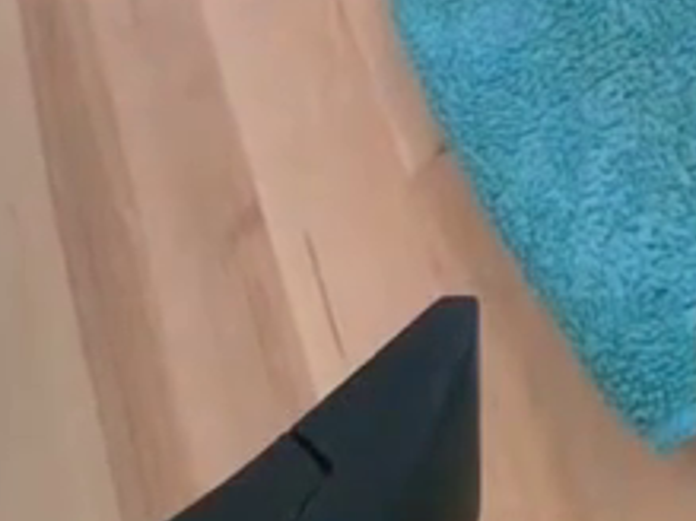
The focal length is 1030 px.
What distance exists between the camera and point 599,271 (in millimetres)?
236

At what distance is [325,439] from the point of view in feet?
0.24

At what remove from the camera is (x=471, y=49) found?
27.4cm

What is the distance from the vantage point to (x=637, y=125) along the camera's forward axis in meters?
0.24

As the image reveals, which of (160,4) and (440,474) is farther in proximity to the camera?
(160,4)

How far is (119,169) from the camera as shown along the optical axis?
13.67 inches

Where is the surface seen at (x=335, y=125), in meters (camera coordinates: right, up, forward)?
(-0.003, 0.039, 0.297)

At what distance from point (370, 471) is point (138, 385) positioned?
0.844 feet

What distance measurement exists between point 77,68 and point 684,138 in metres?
0.23

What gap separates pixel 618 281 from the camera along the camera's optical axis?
0.23 metres

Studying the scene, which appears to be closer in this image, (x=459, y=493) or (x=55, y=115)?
(x=459, y=493)

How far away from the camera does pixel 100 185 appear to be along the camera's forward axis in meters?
0.35

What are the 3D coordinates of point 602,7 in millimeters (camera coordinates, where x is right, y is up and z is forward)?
(64, 64, 252)

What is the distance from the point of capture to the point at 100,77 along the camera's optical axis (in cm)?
36.5

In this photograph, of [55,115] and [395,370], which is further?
[55,115]

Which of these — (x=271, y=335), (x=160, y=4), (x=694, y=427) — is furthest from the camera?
(x=160, y=4)

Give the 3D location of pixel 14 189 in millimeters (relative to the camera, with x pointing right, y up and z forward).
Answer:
(-112, 26, 377)

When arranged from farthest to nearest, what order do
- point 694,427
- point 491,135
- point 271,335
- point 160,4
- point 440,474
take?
1. point 160,4
2. point 271,335
3. point 491,135
4. point 694,427
5. point 440,474

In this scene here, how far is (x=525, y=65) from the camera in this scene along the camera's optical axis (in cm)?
26.2

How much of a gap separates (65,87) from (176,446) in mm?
141

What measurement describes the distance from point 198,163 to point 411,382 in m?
0.25

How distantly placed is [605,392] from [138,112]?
190 mm

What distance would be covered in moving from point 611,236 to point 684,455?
5.2 cm
